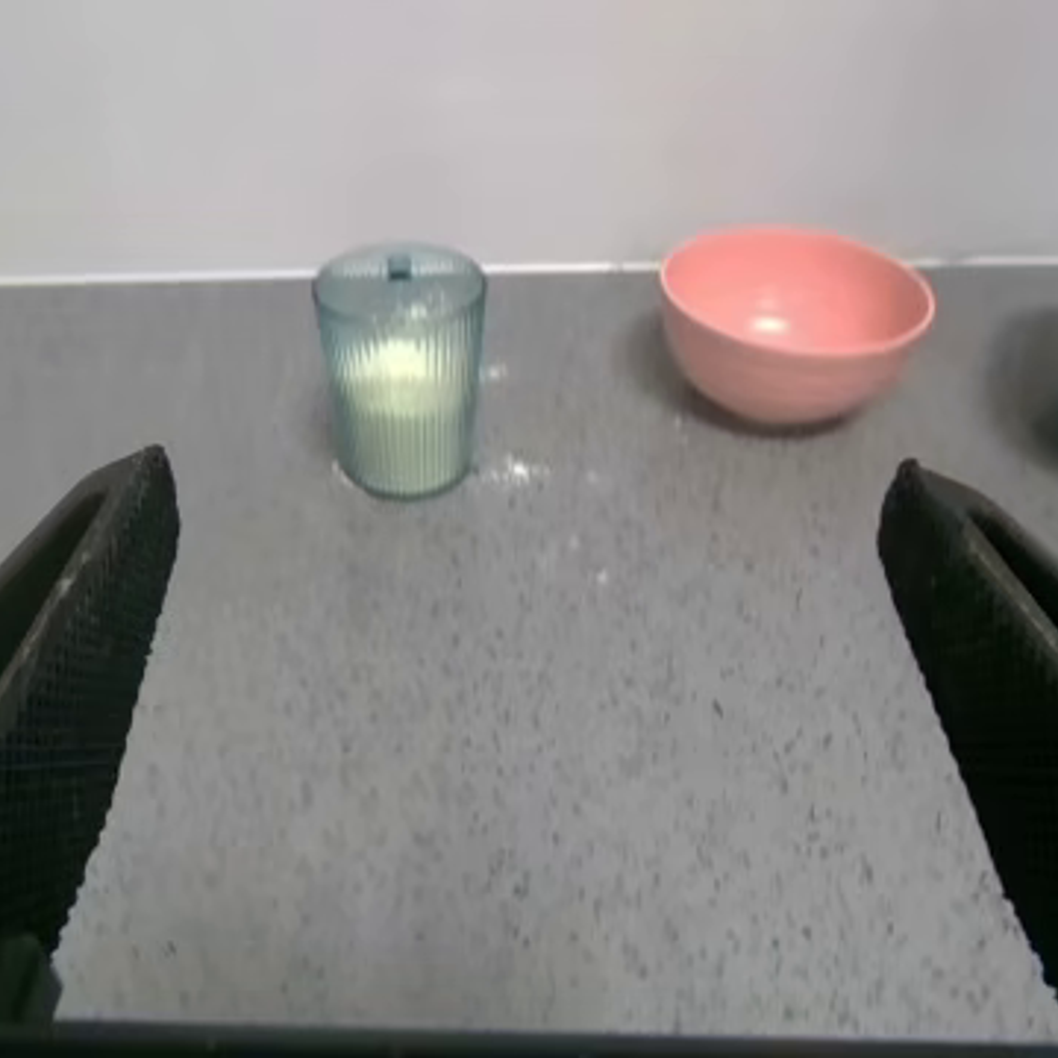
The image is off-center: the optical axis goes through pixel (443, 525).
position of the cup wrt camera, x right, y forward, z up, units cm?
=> (-2.0, 45.0, 7.3)
